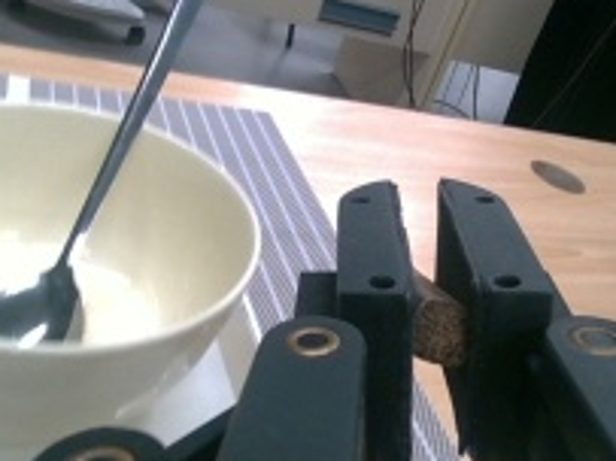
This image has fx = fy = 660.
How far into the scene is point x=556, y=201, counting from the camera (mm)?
487 mm

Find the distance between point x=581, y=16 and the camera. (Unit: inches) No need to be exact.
59 in

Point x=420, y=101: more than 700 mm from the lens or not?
yes

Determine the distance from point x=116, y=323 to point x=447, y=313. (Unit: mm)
178 mm

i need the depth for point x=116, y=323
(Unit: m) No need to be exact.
0.24 m

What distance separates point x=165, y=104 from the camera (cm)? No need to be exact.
42 cm

